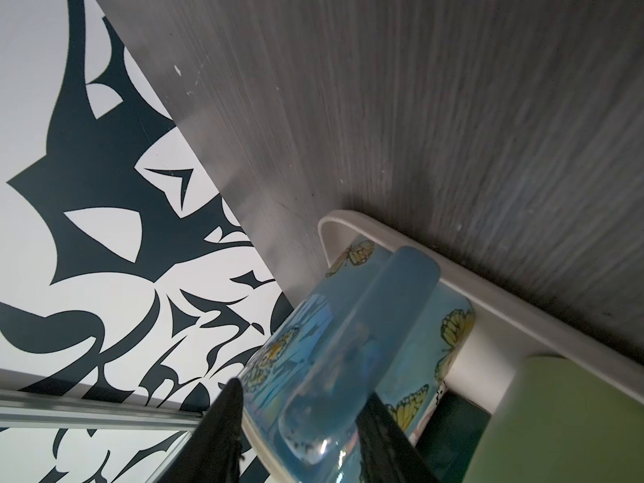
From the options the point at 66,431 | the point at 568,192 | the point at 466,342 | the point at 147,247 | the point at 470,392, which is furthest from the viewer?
the point at 66,431

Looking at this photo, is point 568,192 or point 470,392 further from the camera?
point 470,392

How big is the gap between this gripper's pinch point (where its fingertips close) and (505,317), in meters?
0.085

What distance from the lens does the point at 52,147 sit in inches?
10.77

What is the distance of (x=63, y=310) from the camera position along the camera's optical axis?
35.8 cm

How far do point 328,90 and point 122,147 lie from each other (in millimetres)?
333

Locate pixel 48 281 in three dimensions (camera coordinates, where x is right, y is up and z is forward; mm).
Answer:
(-362, -50, 328)

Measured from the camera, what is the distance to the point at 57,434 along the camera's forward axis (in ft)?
1.408

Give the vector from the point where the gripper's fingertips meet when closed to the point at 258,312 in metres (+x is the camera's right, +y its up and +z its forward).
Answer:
(-0.169, -0.132, 0.640)

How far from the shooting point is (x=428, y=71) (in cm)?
8.2

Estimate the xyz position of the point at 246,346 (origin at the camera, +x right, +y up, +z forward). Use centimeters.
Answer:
(-22.3, -28.9, 77.4)

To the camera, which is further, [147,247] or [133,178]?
[147,247]

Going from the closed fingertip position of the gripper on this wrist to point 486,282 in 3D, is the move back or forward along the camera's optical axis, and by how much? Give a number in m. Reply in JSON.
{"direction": "forward", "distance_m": 0.027}

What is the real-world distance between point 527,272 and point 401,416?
0.076 metres

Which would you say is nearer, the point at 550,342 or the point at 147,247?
the point at 550,342

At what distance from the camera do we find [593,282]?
9.5 cm

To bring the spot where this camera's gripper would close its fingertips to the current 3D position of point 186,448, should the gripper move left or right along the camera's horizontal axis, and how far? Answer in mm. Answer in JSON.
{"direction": "left", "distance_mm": 24}

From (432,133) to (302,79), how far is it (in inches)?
2.42

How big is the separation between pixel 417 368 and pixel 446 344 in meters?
0.019

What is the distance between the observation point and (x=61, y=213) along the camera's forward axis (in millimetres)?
306

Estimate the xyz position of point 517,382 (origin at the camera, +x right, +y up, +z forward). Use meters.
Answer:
(0.091, -0.063, 0.135)

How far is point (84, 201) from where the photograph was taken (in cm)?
31.8

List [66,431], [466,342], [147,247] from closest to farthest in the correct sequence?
[466,342] → [147,247] → [66,431]

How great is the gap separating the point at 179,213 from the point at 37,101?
203 millimetres

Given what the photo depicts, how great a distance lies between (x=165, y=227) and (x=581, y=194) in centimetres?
46.5

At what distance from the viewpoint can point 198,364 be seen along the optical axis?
25.33 inches

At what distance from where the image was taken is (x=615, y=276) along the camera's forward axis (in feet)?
0.290
